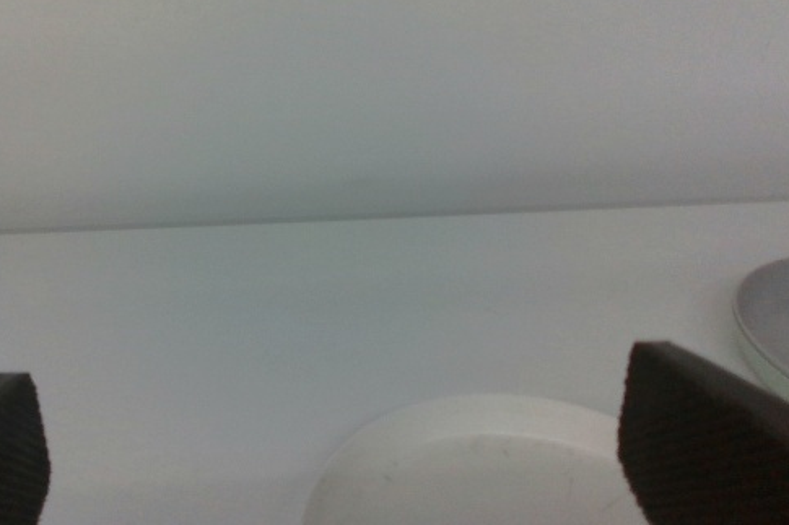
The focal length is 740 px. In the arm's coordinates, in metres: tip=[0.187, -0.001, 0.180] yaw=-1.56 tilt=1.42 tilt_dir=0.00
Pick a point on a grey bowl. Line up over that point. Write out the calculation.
Grey bowl: pixel (788, 322)
Going straight down, the gripper lands: below the picture
Offset right in the picture ≈ 0.293 m
Offset up in the picture ≈ 0.270 m
Picture right, in the arm's axes = (cos(yaw), sin(yaw)) = (cos(-1.56), sin(-1.56)) = (0.011, -1.000)
Picture up, in the arm's axes = (-sin(yaw), cos(yaw)) = (1.000, 0.011)
Move = offset right × picture right + offset up × picture up = 0.293 × (0.011, -1.000) + 0.270 × (1.000, 0.011) = (0.273, -0.290) m
Goal = tip + move = (0.187, -0.001) + (0.273, -0.290) = (0.460, -0.291) m
Distance to move = √(0.273² + (-0.290)²) = 0.398 m
Lined up to begin with (within 0.02 m)? 0.398 ≥ 0.02, so no
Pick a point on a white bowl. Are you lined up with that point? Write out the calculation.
White bowl: pixel (480, 460)
Going straight down, the gripper lands: below the picture
Offset right in the picture ≈ 0.085 m
Offset up in the picture ≈ 0.165 m
Picture right, in the arm's axes = (cos(yaw), sin(yaw)) = (cos(-1.56), sin(-1.56)) = (0.011, -1.000)
Picture up, in the arm's axes = (-sin(yaw), cos(yaw)) = (1.000, 0.011)
Move = offset right × picture right + offset up × picture up = 0.085 × (0.011, -1.000) + 0.165 × (1.000, 0.011) = (0.166, -0.083) m
Goal = tip + move = (0.187, -0.001) + (0.166, -0.083) = (0.353, -0.084) m
Distance to move = √(0.166² + (-0.083)²) = 0.186 m
Lined up (within 0.02 m)? 0.186 ≥ 0.02, so no
